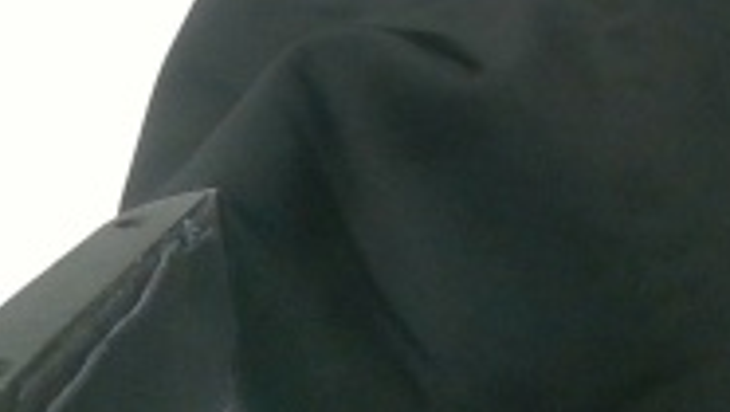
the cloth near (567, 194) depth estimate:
17.1 centimeters.
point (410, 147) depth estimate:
17.4 centimeters.
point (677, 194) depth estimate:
17.2 centimeters.
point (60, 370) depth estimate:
7.0 centimeters.
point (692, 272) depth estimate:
16.5 centimeters.
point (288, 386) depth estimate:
15.6 centimeters.
